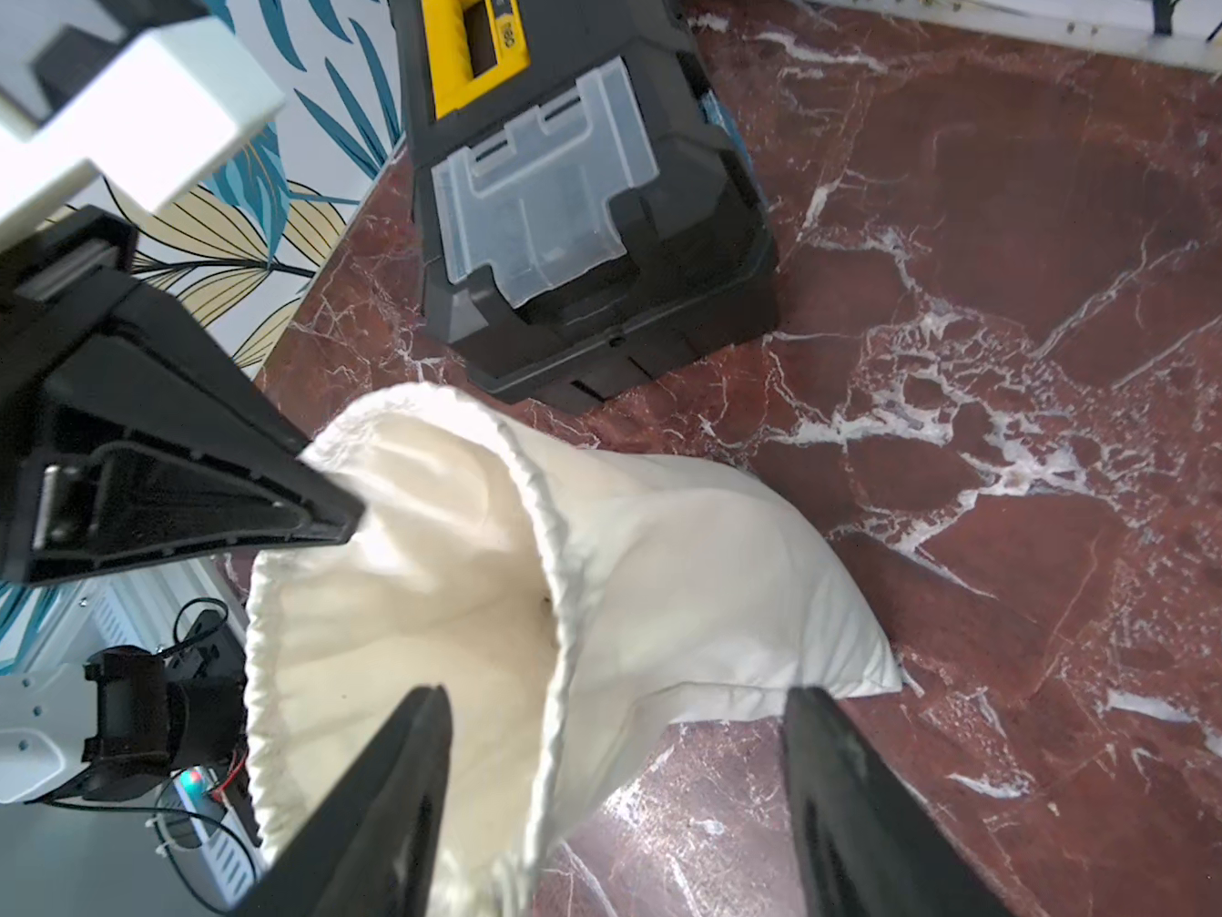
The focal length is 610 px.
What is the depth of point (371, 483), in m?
0.18
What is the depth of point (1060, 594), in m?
0.34
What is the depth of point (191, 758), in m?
0.48
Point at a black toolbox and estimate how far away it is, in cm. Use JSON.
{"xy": [584, 274], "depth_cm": 33.0}
